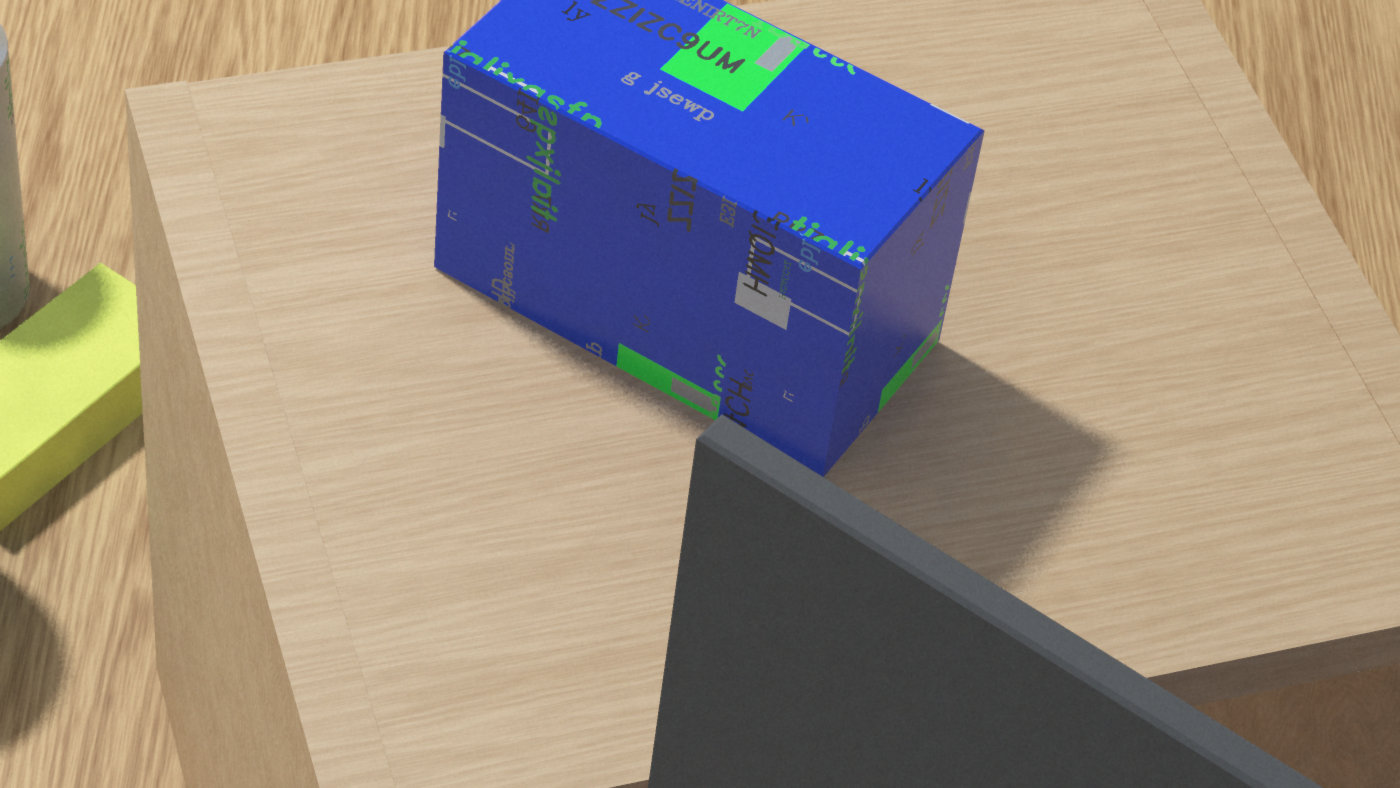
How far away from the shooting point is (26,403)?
1.186m

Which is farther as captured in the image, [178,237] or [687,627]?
[178,237]

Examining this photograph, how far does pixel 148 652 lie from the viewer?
3.779 feet

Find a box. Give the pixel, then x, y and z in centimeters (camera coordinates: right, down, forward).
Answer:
(704, 206), at (0.1, -4.7, 82.4)

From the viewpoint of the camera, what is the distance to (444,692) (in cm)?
80.9

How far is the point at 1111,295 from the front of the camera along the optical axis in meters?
0.922

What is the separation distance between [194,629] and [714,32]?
0.273m

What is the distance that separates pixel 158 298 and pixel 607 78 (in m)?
0.178

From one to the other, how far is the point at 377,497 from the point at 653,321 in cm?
8.7

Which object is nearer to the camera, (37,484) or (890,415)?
(890,415)

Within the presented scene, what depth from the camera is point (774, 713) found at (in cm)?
63.5

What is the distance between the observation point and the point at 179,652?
1.060 metres

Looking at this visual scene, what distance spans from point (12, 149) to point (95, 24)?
185mm

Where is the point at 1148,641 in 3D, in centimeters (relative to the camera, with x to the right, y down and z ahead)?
(11.6, 6.4, 84.0)

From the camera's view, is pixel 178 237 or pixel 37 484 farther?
pixel 37 484

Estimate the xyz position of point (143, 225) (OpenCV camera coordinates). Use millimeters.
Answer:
(-163, -49, 953)

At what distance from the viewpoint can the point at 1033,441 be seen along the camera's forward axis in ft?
2.895

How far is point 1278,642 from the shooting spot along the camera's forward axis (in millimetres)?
844
